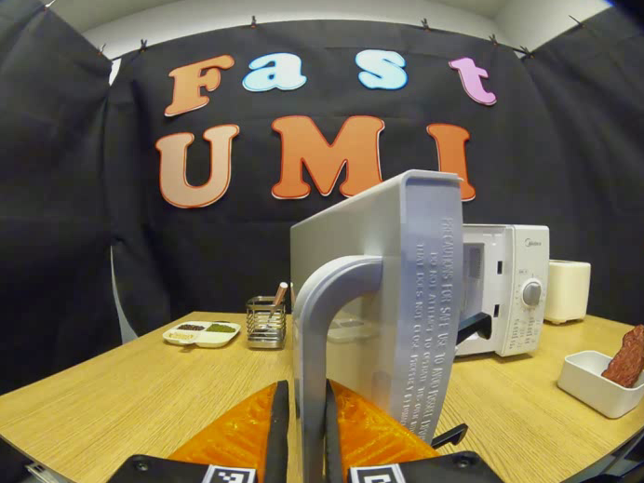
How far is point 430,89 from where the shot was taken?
0.919 meters

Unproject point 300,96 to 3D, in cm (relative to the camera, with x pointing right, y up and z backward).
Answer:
(-6.5, 57.8, -92.9)

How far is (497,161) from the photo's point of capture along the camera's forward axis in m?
0.891

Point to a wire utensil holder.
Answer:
(266,321)

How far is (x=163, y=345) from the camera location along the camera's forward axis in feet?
1.733

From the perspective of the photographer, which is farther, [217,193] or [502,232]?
[217,193]

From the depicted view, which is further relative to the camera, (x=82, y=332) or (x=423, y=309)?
(x=82, y=332)

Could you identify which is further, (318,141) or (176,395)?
(318,141)

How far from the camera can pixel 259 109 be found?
92.2 centimetres

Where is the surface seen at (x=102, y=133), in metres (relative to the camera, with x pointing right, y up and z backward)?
(-0.843, 0.503, -0.865)

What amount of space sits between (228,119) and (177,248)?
548 mm

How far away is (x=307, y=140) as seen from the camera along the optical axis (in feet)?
3.011

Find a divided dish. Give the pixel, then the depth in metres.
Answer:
(202, 333), 0.602 metres

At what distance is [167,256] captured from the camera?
964 mm

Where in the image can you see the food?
(627,355)

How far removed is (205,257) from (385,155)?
713 mm

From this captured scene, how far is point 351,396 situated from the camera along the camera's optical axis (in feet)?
0.392

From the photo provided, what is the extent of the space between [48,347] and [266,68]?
1.315m

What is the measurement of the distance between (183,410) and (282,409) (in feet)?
0.929

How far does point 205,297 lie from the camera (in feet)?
3.179
